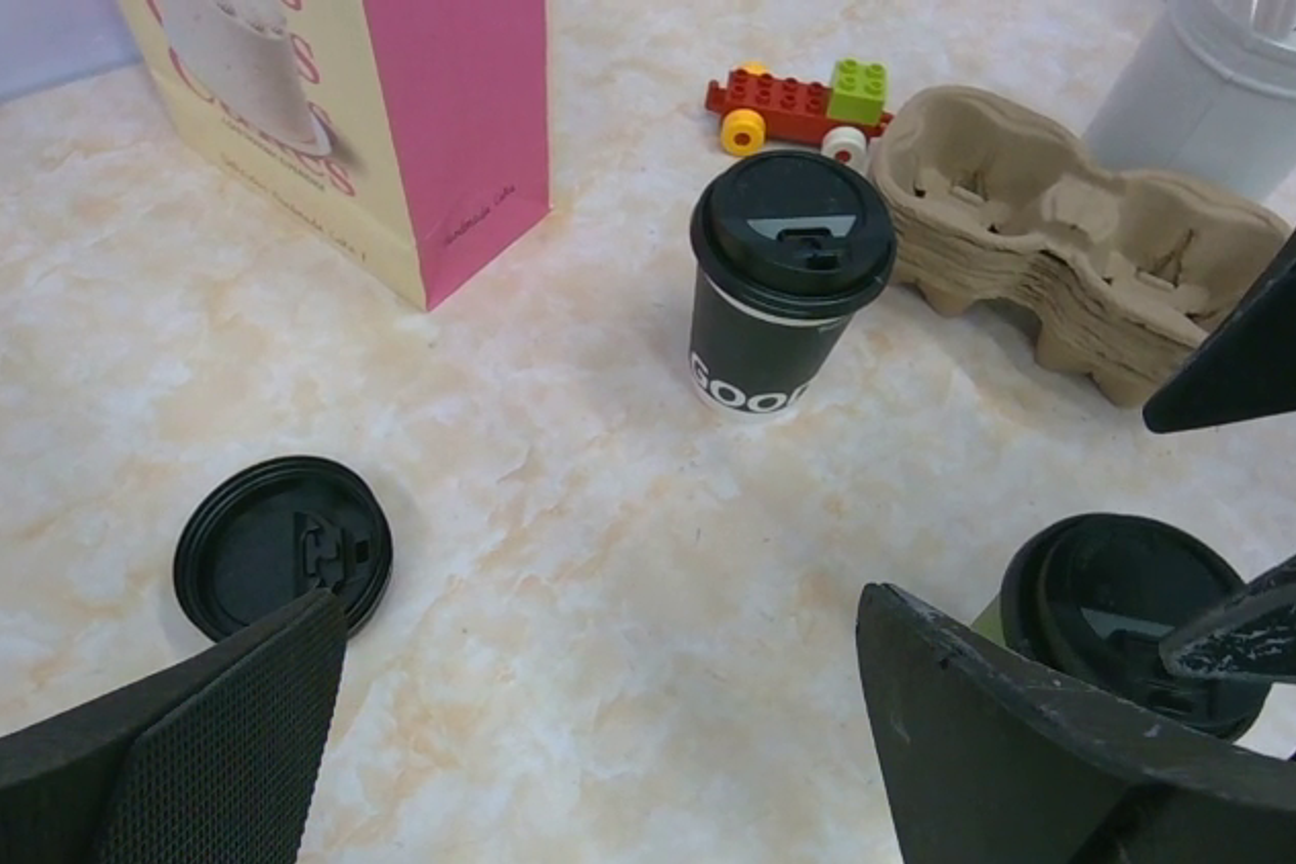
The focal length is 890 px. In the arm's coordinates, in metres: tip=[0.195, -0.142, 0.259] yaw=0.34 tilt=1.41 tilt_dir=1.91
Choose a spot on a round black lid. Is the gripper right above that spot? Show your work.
Round black lid: at (1131, 574)
Spot straight below the gripper: (571, 849)
Error right in the image: about 0.192 m
Error up in the image: about 0.074 m
Image right, in the arm's axes = (cos(yaw), sin(yaw)) = (cos(0.34), sin(0.34)) = (0.943, 0.333)
Image up, in the arm's axes = (-sin(yaw), cos(yaw)) = (-0.333, 0.943)
Move = error right * image right + error up * image up = 0.192 * (0.943, 0.333) + 0.074 * (-0.333, 0.943) = (0.156, 0.134) m
New position = tip + move = (0.195, -0.142) + (0.156, 0.134) = (0.351, -0.008) m
Distance to move = sqrt(0.156^2 + 0.134^2) = 0.206 m
Lined up (within 0.02 m)? 0.206 >= 0.02, so no
